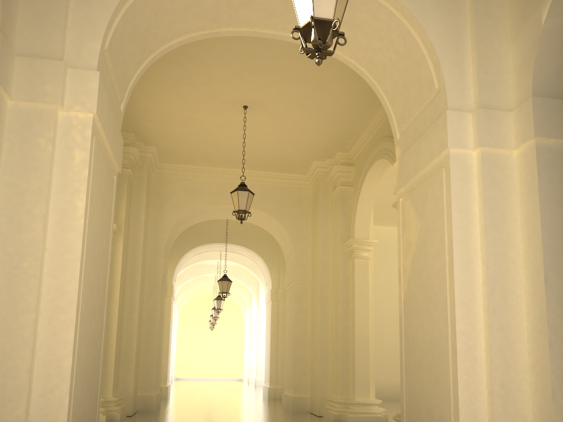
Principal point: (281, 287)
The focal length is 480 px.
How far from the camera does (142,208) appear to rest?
1199 cm

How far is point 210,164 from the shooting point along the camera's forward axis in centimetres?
1305

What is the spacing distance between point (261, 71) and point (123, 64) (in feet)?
13.0

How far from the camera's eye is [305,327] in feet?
43.4

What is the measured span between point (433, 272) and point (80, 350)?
3727mm

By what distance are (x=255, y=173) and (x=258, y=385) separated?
1524 centimetres

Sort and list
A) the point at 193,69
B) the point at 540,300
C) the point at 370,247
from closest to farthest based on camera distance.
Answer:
the point at 540,300, the point at 193,69, the point at 370,247

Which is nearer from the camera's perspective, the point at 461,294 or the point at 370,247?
the point at 461,294

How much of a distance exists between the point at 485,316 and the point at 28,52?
16.5 feet

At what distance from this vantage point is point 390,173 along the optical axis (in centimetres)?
1375

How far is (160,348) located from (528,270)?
34.8 ft

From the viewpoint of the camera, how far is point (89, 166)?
447 cm

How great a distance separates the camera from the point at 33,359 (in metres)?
4.09

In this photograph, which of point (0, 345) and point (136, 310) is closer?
point (0, 345)

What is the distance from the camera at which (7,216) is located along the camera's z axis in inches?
164

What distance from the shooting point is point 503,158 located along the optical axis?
508 cm

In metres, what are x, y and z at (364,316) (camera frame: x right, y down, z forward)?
(1.96, 0.67, 11.35)

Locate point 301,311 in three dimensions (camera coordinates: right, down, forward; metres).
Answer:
(0.54, 0.65, 13.29)

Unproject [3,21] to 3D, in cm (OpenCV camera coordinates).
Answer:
(-239, -229, 413)

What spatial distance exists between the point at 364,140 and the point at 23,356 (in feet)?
30.3

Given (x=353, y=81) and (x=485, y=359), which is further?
(x=353, y=81)

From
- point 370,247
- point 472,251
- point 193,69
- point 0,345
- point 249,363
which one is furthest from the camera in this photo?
point 249,363

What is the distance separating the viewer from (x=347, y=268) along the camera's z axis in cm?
1182
